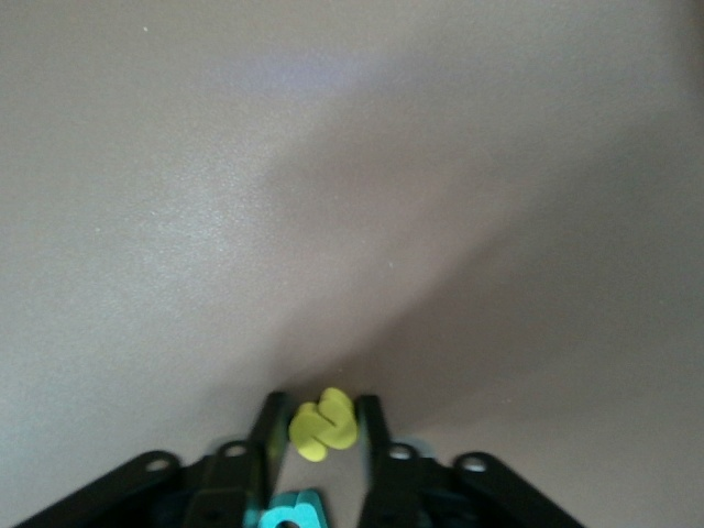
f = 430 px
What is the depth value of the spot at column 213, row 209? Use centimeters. Approx. 14.6 cm
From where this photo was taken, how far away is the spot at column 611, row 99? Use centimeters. Approx. 13.4 cm
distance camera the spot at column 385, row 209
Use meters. Approx. 0.143 m
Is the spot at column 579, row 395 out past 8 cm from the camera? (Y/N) Y
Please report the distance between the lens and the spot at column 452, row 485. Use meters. Approx. 0.107 m
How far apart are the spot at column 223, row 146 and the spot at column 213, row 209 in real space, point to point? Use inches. Approx. 0.8 in
